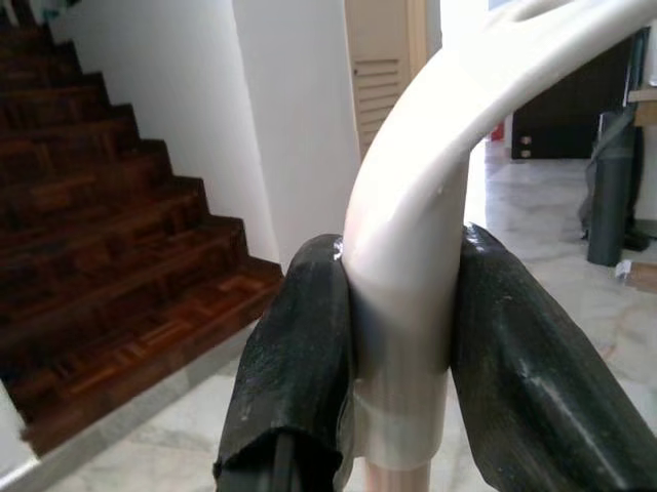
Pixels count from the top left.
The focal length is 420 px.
Input: Is the point at <449, 260> farther from the camera than the point at <92, 427>? Reply YES or NO.
Output: NO
Input: How much distance lies between the point at <398, 415> and the point at <92, 427>, point to point?
Output: 1.185 m
Input: Estimate the distance that separates the point at <419, 250> and the point at <351, 235>.
Output: 0.012 m
Input: Of the two, the point at <398, 415> and the point at <419, 250>, which one is farther back?
Output: the point at <398, 415>
Input: How far is the point at <350, 224> to the point at <422, 474>?
Output: 0.076 m
Input: Okay, the point at <351, 235> versus the point at <422, 474>: which one's closer to the camera?
Output: the point at <351, 235>
